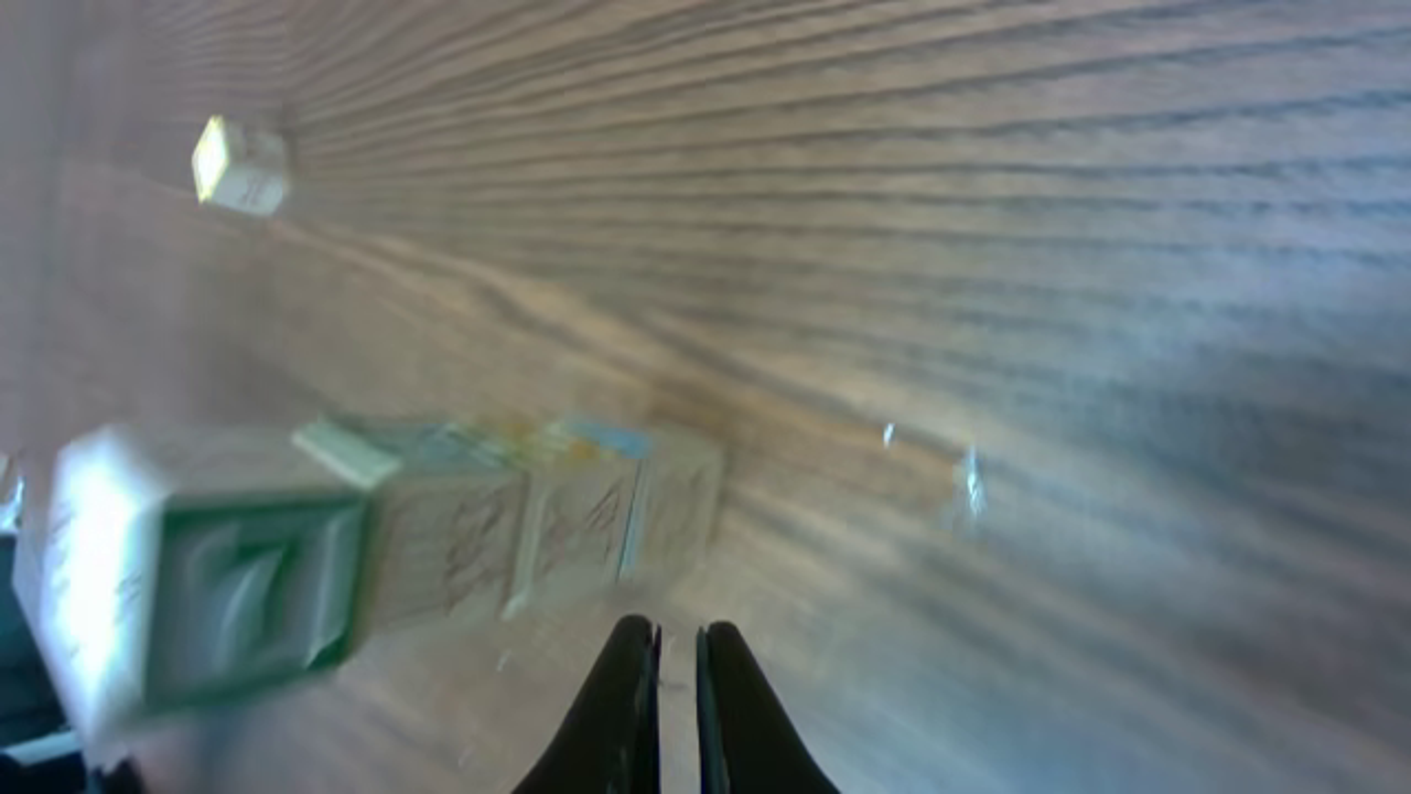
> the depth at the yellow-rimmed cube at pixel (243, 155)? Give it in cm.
~32.6 cm
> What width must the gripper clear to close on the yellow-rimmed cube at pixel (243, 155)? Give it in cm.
~4.2 cm
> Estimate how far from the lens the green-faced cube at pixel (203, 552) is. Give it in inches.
~3.5 in
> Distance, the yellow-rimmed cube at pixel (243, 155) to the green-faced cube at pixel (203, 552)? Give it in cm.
~30.8 cm
